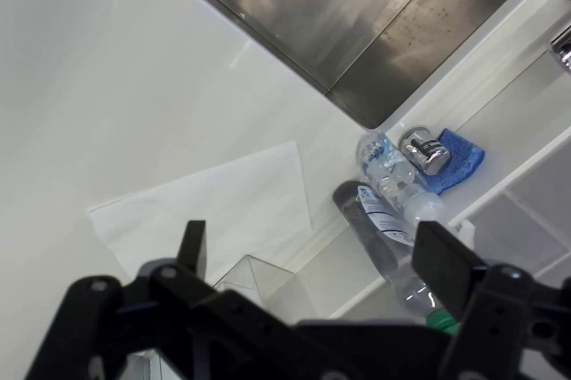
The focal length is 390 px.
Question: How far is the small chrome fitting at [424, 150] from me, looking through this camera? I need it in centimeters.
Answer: 49.5 cm

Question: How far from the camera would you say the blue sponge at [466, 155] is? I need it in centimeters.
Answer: 49.0 cm

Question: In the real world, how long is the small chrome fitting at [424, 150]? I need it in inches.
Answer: 2.6 in

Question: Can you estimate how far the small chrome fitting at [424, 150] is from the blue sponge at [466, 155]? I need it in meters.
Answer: 0.051 m

